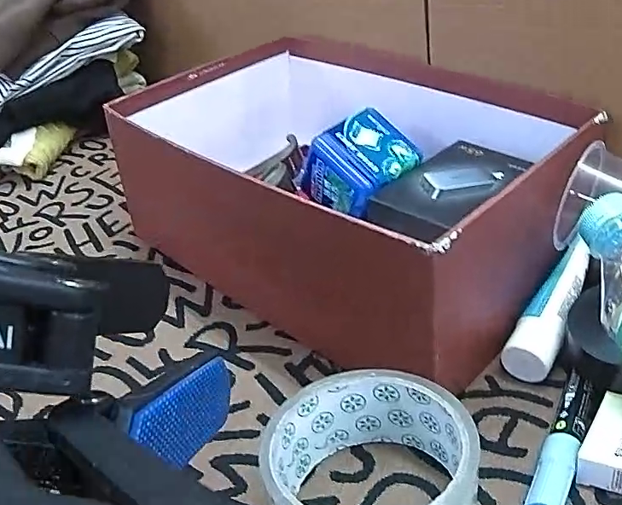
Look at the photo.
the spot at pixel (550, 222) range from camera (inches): 12.9
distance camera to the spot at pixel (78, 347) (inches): 4.0
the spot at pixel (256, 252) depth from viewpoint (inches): 14.0
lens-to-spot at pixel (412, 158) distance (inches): 15.9
